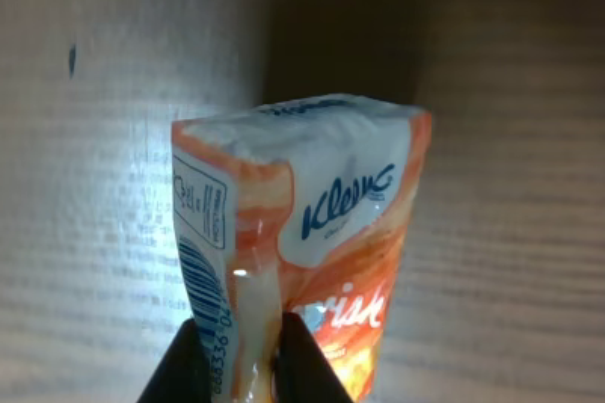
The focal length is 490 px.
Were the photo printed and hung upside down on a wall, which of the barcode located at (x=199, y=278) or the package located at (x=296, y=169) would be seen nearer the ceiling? The barcode.
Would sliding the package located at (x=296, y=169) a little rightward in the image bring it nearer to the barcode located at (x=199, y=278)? No.
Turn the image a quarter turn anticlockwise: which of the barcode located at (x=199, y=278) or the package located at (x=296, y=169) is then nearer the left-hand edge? The package.
